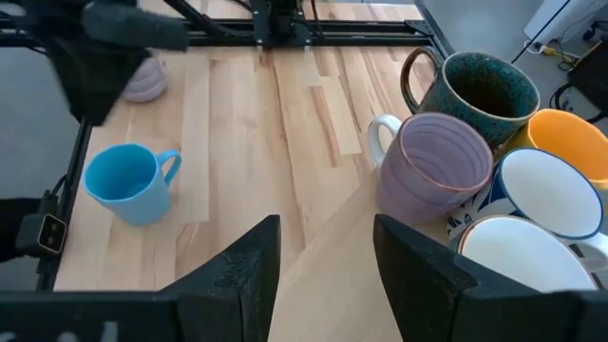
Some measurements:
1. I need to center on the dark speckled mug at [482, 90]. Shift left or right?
Right.
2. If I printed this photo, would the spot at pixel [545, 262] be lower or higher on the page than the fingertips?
Lower.
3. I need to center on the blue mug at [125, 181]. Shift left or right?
Left.
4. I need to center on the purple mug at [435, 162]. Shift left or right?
Right.
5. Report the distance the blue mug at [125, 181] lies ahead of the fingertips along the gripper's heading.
Approximately 31.9 cm.
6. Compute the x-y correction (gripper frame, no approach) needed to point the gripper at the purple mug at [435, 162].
13.1 cm right; 4.9 cm down.
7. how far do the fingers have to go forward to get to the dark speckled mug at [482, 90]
Approximately 26.9 cm.
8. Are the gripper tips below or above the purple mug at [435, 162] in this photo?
Below.
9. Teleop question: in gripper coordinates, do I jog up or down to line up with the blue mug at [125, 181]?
Down.
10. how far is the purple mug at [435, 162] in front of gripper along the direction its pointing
Approximately 21.3 cm.
